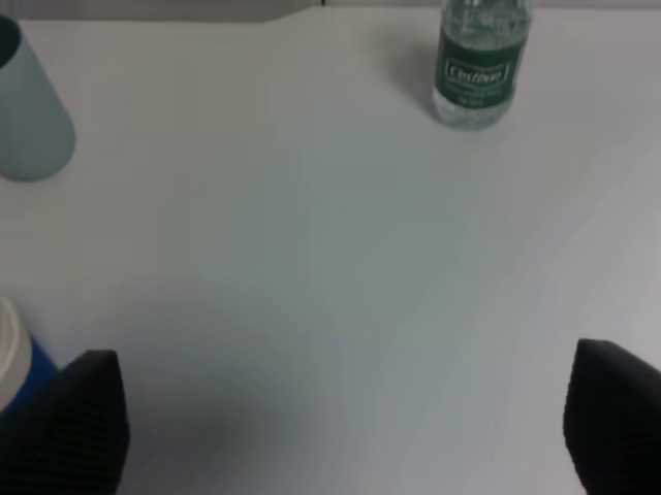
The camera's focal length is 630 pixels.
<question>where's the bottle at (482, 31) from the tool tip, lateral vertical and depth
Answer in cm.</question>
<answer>Travel 10.2 centimetres right, 4.5 centimetres up and 32.0 centimetres forward.</answer>
